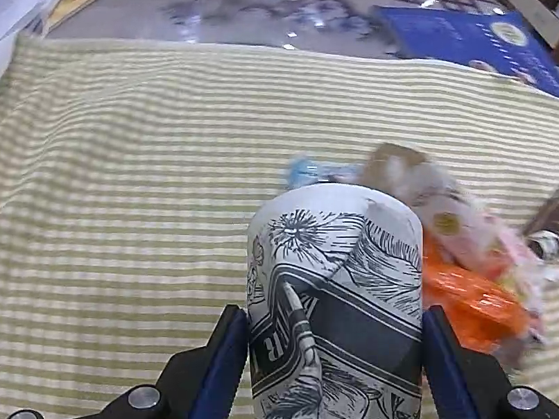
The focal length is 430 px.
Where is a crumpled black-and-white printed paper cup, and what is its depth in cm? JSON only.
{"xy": [333, 334], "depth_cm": 9.3}
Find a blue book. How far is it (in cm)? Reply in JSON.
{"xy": [480, 42], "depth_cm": 51.3}
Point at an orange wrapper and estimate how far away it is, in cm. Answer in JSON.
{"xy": [474, 300], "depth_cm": 21.1}
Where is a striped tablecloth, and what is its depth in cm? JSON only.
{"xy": [89, 176], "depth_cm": 27.1}
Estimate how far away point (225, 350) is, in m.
0.093
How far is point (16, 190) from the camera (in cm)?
24.2
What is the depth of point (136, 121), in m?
0.308
